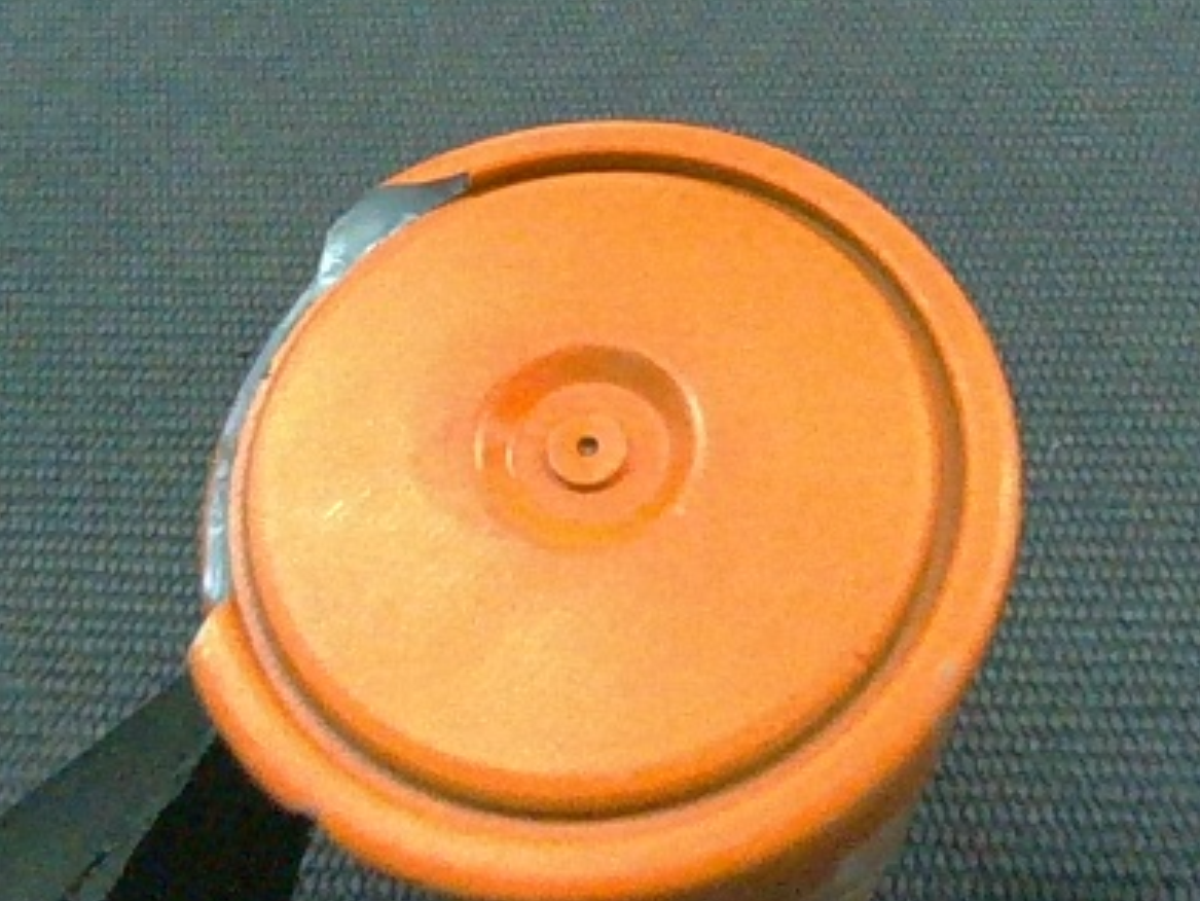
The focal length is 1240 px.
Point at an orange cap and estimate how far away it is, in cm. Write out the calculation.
Location: (612, 523)
Edges: (435, 889), (798, 163)
Size in the image = √((798 - 435)² + (889 - 163)²) = 812 px
True size ≈ 4.4 cm
Depth = focal length · true size / size in the image = 1240 · 4.4 / 812 = 6.7 cm
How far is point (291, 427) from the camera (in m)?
0.069
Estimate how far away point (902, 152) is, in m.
0.179
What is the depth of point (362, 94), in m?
0.192
